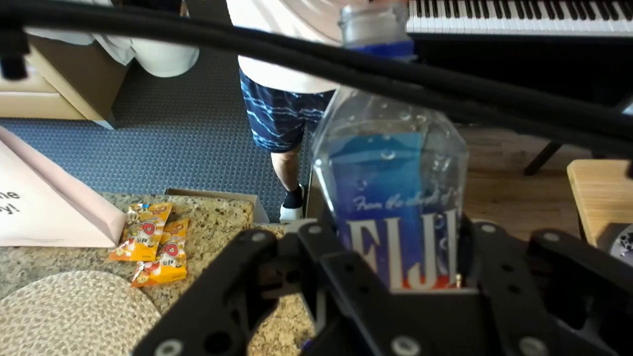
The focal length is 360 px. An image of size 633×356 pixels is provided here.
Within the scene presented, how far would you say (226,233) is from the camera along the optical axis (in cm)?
63.6

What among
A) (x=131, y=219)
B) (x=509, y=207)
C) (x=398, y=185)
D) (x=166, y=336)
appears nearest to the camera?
(x=166, y=336)

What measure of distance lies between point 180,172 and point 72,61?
0.71 metres

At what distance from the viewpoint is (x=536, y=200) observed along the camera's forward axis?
1678 mm

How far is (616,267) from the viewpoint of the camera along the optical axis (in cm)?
10.4

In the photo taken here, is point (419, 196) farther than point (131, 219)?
No

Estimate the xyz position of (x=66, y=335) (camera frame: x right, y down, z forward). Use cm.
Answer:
(-39.1, 24.4, 56.2)

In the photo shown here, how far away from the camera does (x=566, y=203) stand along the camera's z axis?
1658 millimetres

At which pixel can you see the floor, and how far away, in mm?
(198,149), 1859 mm

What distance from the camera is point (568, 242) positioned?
0.378 feet

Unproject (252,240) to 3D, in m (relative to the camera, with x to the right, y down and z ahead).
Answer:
(-0.021, 0.020, 0.116)

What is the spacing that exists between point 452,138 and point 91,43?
2.17 metres

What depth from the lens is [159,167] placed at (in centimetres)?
181.2

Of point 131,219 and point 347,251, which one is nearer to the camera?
point 347,251

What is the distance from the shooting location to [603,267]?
104 mm

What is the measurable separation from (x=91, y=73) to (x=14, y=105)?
42.6cm

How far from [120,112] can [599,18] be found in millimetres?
2175

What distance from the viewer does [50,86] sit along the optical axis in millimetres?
1683
